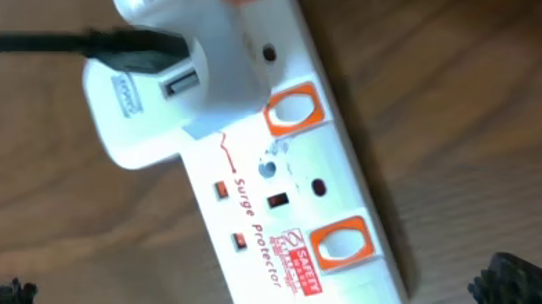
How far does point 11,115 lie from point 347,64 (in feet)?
0.651

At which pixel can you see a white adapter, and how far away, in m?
(224, 89), 0.145 m

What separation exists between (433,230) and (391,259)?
2.0 centimetres

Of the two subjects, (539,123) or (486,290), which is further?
(539,123)

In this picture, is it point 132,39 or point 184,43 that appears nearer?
point 132,39

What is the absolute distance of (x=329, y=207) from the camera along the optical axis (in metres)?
0.173

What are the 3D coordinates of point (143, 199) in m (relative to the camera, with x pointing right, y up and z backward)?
(-0.067, -0.025, -0.229)

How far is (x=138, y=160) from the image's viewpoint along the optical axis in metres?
0.165

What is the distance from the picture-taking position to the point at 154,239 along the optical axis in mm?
230

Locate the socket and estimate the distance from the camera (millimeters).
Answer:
[286,188], 174 millimeters

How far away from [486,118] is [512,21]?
3.6 centimetres

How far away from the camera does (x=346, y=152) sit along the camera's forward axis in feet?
0.582

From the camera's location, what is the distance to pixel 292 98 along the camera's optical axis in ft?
0.566

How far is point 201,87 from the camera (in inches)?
5.72

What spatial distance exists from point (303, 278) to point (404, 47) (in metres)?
0.098

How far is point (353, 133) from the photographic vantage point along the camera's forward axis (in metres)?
0.189

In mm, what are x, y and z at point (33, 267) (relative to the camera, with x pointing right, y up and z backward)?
(-144, -70, -262)

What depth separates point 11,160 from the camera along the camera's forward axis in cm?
25.9

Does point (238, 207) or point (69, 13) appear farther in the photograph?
point (69, 13)
